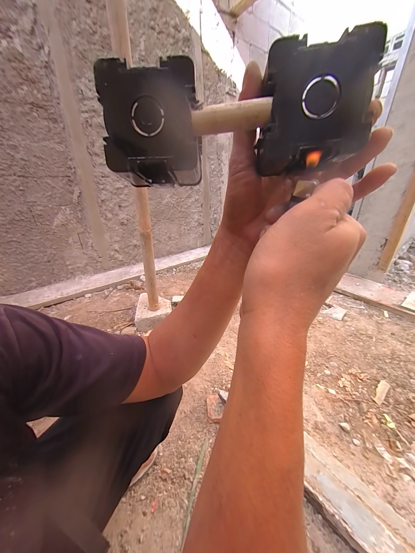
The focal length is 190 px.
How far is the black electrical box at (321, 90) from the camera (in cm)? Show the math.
Edge pixels: (296, 34), (296, 173)
Actual size ≈ 10.1 cm
Apparent size = 173 - 34 = 139 px
Depth = focal length × actual size / apparent size = 190 × 10.1 / 139 = 13.8 cm
